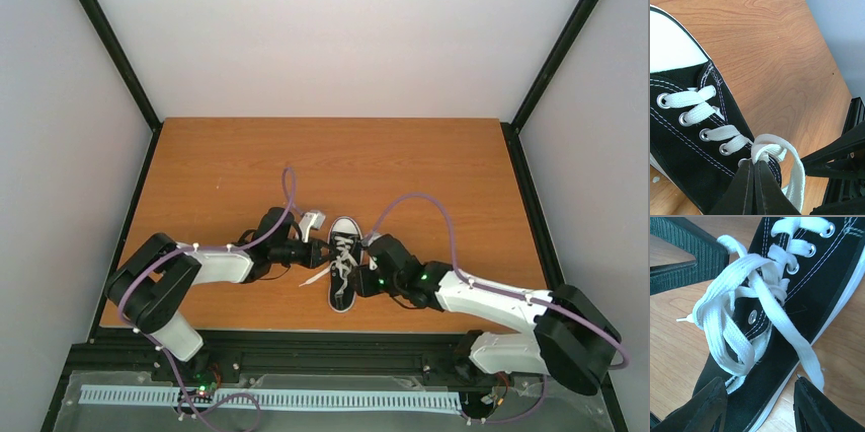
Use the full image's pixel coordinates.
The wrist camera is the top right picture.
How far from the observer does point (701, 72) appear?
0.427 feet

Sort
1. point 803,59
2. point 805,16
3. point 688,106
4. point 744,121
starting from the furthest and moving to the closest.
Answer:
point 805,16, point 803,59, point 744,121, point 688,106

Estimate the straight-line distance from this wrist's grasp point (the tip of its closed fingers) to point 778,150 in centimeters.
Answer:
2.5

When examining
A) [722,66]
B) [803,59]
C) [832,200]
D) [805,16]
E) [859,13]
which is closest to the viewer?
[722,66]

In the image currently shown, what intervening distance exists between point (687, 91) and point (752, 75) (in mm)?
135

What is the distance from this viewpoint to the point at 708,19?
0.207 m

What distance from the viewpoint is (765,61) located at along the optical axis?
10.61 inches

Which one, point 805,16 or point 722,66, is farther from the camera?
point 805,16

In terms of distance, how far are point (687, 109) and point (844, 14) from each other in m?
0.600

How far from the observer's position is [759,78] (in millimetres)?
244

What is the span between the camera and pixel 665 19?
0.122 metres

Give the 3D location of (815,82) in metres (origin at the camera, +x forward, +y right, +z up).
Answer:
(0.382, 0.124, 0.055)

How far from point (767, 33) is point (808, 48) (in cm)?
15.6

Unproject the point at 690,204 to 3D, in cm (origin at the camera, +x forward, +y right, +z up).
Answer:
(13.4, -5.2, -7.6)

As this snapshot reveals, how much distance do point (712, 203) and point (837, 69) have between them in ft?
1.760

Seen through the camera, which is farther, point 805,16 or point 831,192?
point 805,16

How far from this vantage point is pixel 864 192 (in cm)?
35.2

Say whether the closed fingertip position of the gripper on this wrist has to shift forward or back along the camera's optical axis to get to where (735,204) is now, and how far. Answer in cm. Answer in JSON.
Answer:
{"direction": "back", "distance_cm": 4.0}

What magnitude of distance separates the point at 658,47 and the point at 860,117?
0.573m

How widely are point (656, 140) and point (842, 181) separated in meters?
0.339

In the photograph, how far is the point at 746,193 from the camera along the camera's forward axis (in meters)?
0.062

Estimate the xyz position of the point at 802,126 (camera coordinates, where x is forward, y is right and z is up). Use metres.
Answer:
(0.288, 0.073, -0.031)

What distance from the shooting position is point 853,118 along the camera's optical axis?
0.487 metres

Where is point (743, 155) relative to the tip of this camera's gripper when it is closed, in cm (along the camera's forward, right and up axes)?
(3.1, -0.9, 0.0)

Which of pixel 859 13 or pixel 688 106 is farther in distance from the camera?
pixel 859 13

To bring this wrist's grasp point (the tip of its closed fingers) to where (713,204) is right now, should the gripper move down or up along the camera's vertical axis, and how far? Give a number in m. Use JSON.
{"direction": "down", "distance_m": 0.031}

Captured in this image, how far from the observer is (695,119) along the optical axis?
109mm
